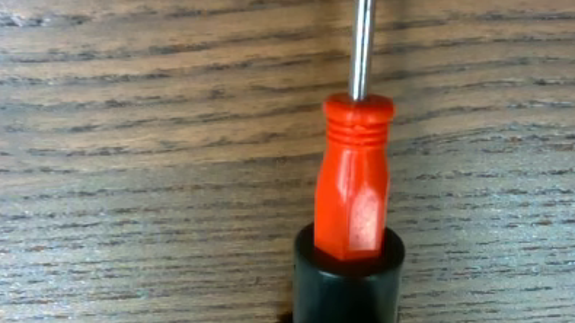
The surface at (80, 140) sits 8 centimetres from the camera.
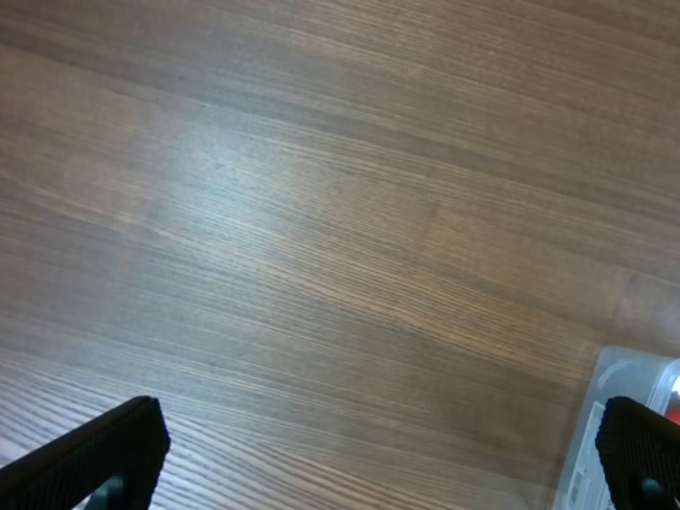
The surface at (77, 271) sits 37 centimetres from the camera.
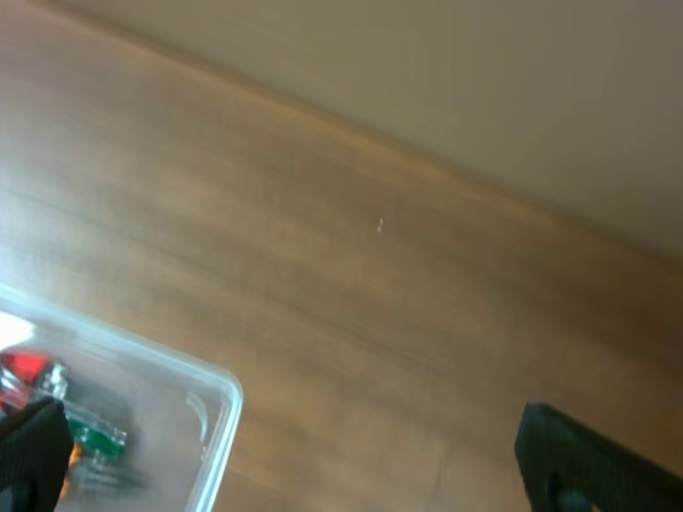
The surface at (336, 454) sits 41 centimetres from the camera.
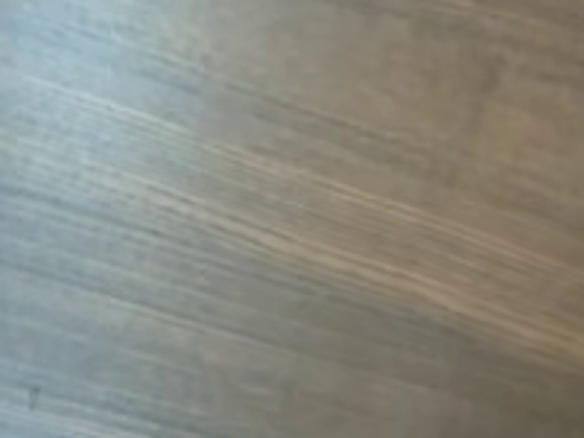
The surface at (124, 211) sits 36 centimetres from the camera.
